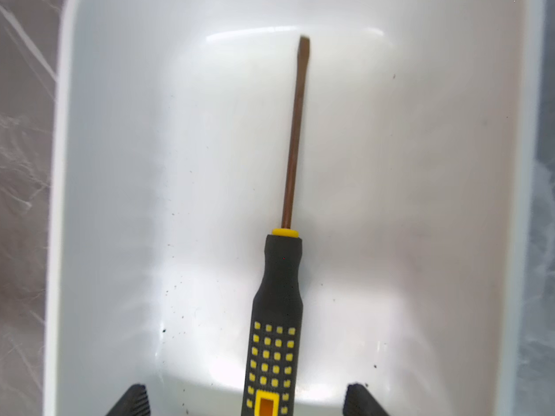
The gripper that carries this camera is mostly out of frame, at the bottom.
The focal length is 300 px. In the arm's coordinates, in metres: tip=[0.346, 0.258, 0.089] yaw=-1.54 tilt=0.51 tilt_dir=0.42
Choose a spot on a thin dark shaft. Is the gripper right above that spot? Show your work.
Thin dark shaft: at (304, 39)
Going straight down, the gripper lands at: (272, 343)
Gap right in the picture ≈ 0.016 m
Gap up in the picture ≈ 0.149 m
Picture right, in the arm's axes = (cos(yaw), sin(yaw)) = (cos(-1.54), sin(-1.54)) = (0.031, -1.000)
Picture up, in the arm's axes = (-sin(yaw), cos(yaw)) = (1.000, 0.031)
Move = gap right · picture right + gap up · picture up = 0.016 · (0.031, -1.000) + 0.149 · (1.000, 0.031) = (0.149, -0.011) m
New position = tip + move = (0.346, 0.258) + (0.149, -0.011) = (0.495, 0.247) m
Distance to move = √(0.149² + (-0.011)²) = 0.149 m
Lined up (within 0.02 m)? 0.149 ≥ 0.02, so no
